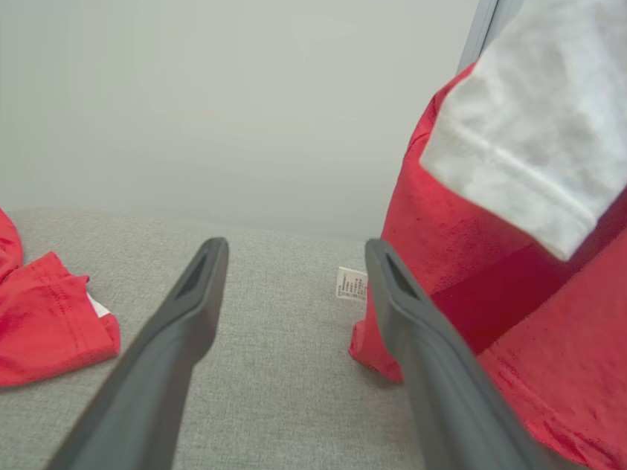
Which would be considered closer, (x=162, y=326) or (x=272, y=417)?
(x=162, y=326)

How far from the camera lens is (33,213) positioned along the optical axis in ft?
1.309

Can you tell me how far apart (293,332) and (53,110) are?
2.177 feet

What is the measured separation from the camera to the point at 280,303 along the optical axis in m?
0.315

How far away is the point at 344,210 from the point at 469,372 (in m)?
0.687

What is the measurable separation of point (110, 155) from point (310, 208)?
402 millimetres

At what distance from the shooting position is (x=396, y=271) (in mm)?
92

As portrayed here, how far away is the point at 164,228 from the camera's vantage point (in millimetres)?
410

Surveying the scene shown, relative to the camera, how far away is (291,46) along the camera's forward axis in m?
0.603

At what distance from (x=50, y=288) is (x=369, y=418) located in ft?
0.761

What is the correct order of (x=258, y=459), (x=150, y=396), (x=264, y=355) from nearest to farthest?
(x=150, y=396)
(x=258, y=459)
(x=264, y=355)

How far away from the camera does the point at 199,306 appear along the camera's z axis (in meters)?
0.078

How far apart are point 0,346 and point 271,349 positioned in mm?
172

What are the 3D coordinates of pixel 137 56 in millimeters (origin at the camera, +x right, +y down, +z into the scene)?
(-302, -308, 607)

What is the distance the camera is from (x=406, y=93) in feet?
2.109

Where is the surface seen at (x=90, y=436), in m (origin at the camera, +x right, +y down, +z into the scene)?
(-0.034, 0.031, 0.054)

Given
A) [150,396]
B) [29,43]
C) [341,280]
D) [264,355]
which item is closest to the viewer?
[150,396]

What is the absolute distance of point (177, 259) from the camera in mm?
353

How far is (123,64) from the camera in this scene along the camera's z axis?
0.612 m

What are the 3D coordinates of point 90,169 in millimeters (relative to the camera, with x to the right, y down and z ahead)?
(-439, -129, 701)

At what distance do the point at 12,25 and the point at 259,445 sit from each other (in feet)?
2.531

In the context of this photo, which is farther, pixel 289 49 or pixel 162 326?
pixel 289 49

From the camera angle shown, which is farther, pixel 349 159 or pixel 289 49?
pixel 349 159
